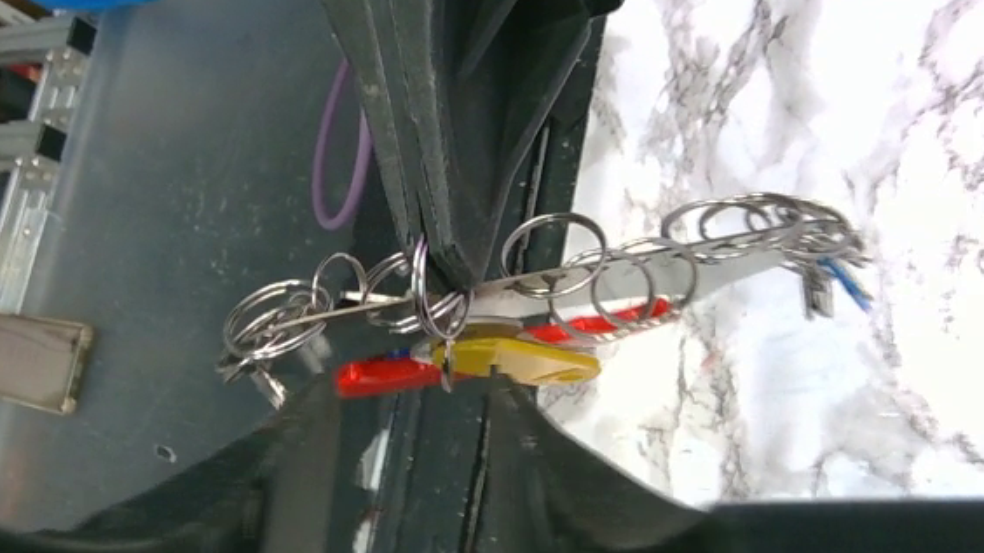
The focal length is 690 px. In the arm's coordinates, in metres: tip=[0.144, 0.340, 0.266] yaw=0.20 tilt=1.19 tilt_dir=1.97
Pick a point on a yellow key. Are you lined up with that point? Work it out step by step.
Yellow key: pixel (531, 363)
Going straight down, the gripper lands at: (636, 445)
Offset right in the image ~ 0.019 m (measured parallel to the ground, though from here the point appears left of the landing spot)
Offset up in the image ~ 0.008 m
Image right, in the arm's axes = (cos(yaw), sin(yaw)) = (cos(0.20), sin(0.20)) = (0.980, 0.199)
Image up, in the arm's axes = (-sin(yaw), cos(yaw)) = (-0.199, 0.980)
Move = offset right * image right + offset up * image up = 0.019 * (0.980, 0.199) + 0.008 * (-0.199, 0.980) = (0.017, 0.012) m
New position = tip + move = (0.144, 0.340) + (0.017, 0.012) = (0.161, 0.352) m
Length of the move = sqrt(0.017**2 + 0.012**2) = 0.021 m
Lined up (within 0.02 m)? 0.021 >= 0.02, so no
